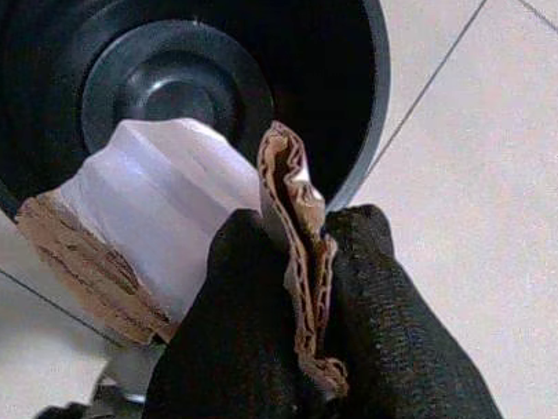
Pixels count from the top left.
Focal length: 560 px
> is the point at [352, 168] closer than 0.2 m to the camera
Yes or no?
No.
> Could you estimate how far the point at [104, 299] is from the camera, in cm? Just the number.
12.6
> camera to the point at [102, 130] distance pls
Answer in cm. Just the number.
53.4
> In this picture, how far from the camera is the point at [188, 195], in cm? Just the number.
12.3
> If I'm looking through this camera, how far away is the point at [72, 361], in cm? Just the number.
55.9
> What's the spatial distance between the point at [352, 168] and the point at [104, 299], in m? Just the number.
0.232
